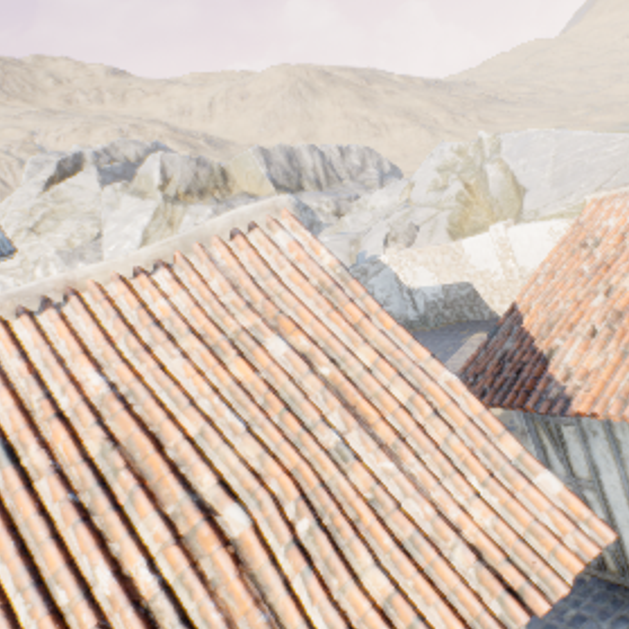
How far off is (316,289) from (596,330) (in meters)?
3.47

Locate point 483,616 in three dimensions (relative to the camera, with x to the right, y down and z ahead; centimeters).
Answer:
(108, 190, 449)

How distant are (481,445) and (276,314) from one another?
2.03m

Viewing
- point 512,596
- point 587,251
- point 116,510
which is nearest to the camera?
point 512,596

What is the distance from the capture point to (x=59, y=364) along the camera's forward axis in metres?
5.74

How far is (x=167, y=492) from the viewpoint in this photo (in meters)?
5.08

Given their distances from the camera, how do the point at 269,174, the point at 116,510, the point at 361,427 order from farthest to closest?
the point at 269,174
the point at 361,427
the point at 116,510

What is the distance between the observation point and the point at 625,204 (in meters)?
9.61

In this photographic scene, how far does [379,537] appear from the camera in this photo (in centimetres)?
485

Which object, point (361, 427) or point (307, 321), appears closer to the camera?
point (361, 427)

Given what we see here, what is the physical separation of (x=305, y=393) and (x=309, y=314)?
31.5 inches

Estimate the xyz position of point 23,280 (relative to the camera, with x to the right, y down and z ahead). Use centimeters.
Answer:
(-2014, -252, 5567)

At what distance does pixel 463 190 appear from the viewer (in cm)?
3231

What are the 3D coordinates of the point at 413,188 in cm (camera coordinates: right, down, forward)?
(541, -673, 3777)

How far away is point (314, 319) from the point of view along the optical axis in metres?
6.16

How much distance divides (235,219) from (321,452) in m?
2.61

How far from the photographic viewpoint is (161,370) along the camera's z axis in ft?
18.8

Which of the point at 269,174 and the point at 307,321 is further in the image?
the point at 269,174

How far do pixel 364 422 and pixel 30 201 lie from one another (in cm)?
5664

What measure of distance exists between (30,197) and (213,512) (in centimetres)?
5767

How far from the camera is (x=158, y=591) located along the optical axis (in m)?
4.61

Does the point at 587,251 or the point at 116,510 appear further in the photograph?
the point at 587,251

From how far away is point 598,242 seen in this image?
9.31m
